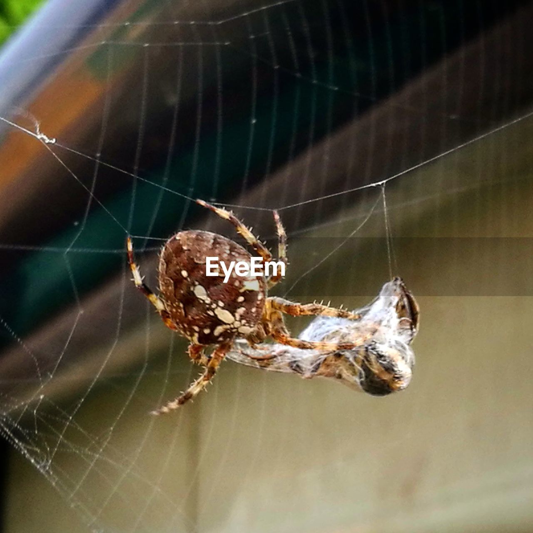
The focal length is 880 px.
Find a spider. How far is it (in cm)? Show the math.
Location: (224, 300)
Edges: (128, 257), (361, 344)
Size in pixels = sqrt((361 - 128)^2 + (344 - 257)^2) = 249 px
Physical size ≈ 2.9 cm
Distance = focal length * physical size / size in pixels = 880 * 2.9 / 249 = 10.2 cm
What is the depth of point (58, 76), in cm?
9.6
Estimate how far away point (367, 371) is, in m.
0.105
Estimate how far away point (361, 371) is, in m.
0.106
